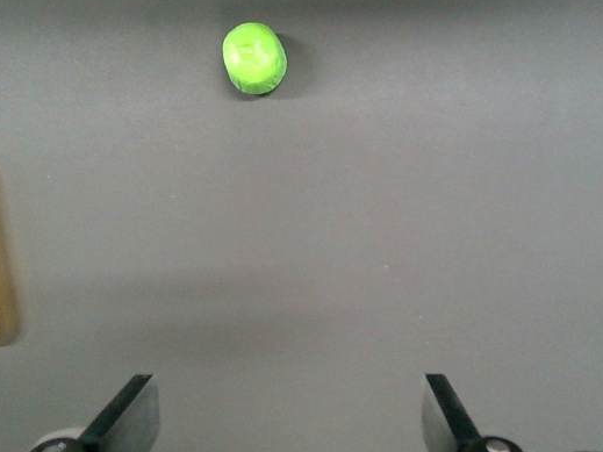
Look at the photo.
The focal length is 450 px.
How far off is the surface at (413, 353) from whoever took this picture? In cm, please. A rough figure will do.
61 centimetres from the camera.
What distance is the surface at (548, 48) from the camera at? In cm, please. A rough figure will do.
It's 54 centimetres away.
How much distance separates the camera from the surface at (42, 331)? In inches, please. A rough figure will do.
About 25 inches.
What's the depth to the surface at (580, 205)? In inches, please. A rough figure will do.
Maybe 22 inches.
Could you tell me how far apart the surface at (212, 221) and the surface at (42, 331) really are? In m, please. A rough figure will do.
Around 0.29 metres.
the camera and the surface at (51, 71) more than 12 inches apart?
yep
